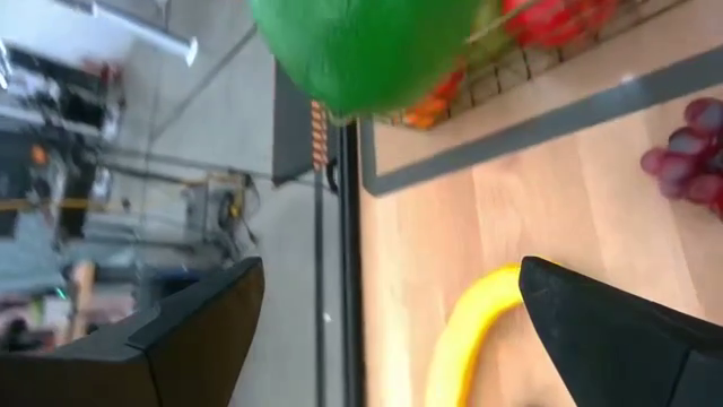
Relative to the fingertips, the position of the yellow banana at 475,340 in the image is lower.
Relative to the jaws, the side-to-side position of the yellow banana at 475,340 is 8.0 centimetres to the right.
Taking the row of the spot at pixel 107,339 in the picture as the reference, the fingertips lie above it.
